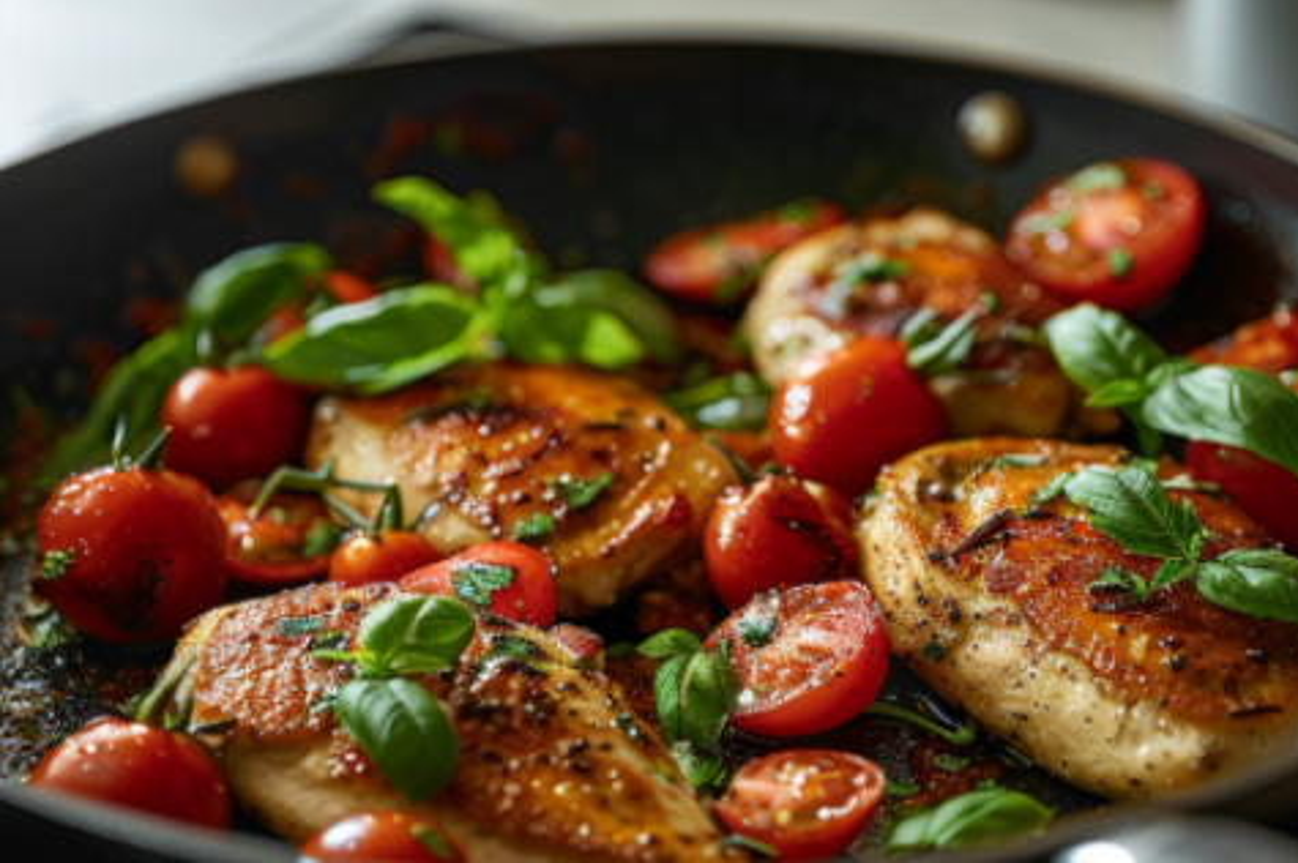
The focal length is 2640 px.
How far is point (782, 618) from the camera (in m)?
0.60
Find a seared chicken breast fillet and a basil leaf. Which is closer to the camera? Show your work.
Seared chicken breast fillet: at (1078, 634), depth ≈ 57.6 cm
Basil leaf: at (381, 340), depth ≈ 66.5 cm
Depths: 57.6 < 66.5
Answer: seared chicken breast fillet
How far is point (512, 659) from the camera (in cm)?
56.5
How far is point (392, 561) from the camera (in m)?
0.62
